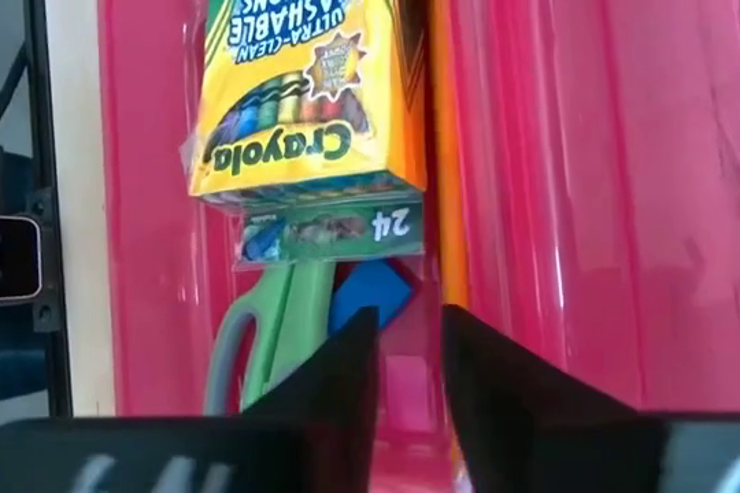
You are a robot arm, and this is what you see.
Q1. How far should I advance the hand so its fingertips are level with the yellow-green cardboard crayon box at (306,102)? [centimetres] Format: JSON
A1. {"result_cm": 2.8}

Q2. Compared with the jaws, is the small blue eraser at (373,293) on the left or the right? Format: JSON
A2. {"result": "left"}

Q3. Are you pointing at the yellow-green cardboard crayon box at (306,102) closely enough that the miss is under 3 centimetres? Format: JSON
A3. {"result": false}

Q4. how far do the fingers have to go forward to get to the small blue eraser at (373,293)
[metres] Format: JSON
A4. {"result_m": 0.030}

